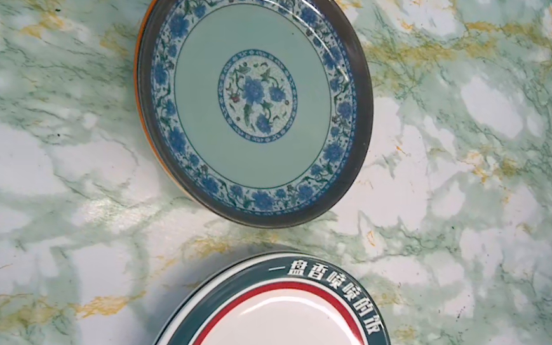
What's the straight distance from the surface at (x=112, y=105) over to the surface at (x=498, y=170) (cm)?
I'd say 34.0 centimeters.
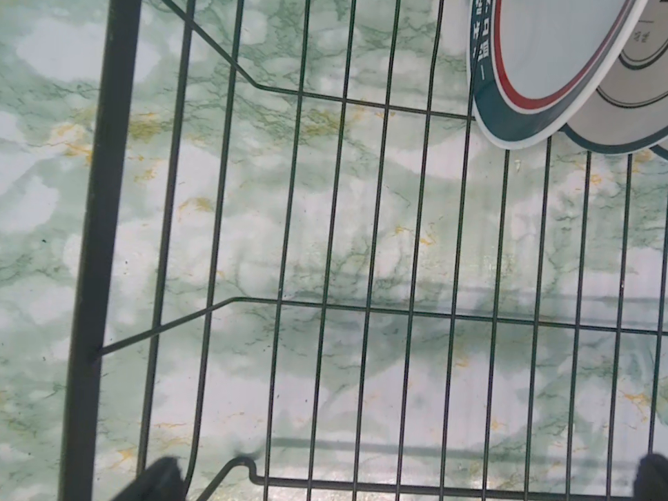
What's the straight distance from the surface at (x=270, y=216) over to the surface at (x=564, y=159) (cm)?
I'd say 19.7 centimeters.
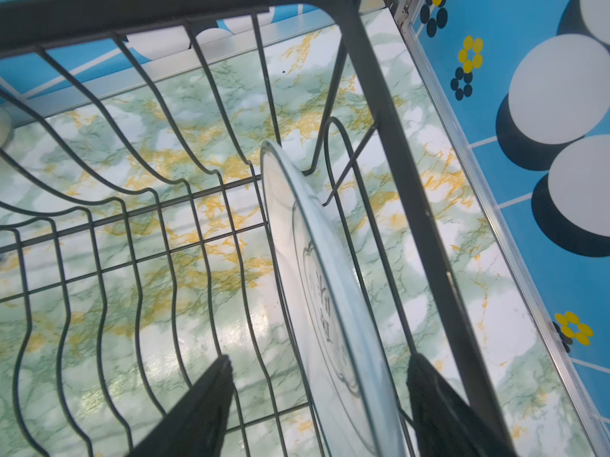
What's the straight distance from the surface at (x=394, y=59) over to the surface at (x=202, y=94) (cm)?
I'd say 19.8 centimeters.
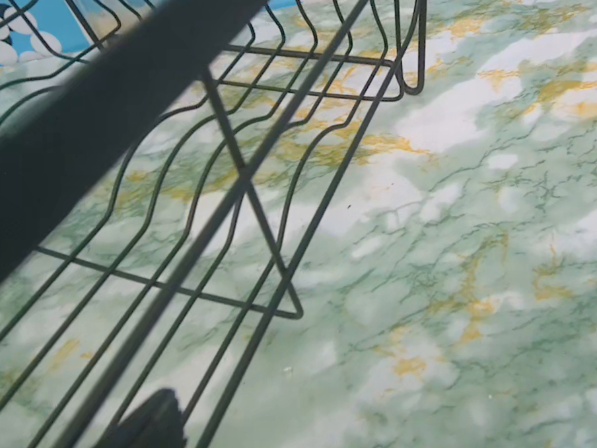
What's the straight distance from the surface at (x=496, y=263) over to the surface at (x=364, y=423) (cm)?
I'd say 8.8 centimeters.
